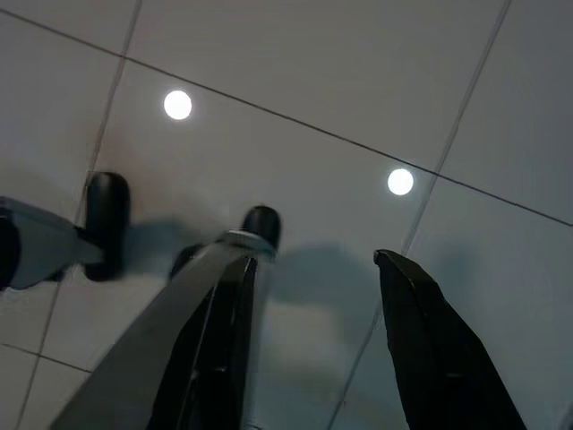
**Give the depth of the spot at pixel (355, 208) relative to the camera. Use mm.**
565 millimeters.

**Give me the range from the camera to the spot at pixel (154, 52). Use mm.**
569 millimeters.

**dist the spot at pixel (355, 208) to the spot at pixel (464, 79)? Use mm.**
249 millimeters.

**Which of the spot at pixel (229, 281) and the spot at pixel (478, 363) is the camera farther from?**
The spot at pixel (229, 281).

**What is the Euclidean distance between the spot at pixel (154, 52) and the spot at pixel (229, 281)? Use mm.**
579 millimeters.

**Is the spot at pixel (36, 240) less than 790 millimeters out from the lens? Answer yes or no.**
Yes.

